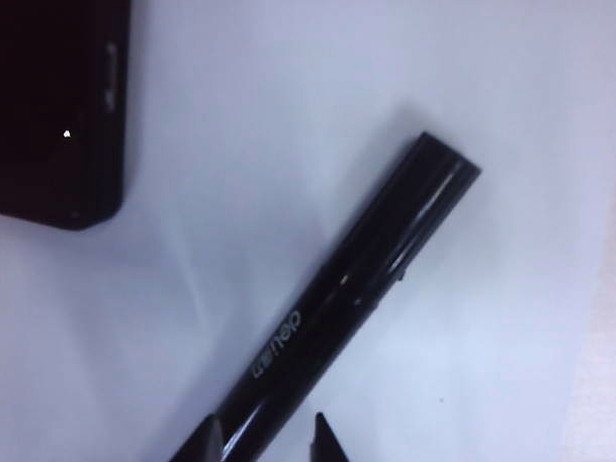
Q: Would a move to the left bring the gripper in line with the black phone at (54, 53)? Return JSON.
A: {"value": true}
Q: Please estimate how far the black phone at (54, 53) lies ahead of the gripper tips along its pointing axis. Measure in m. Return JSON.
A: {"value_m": 0.049}
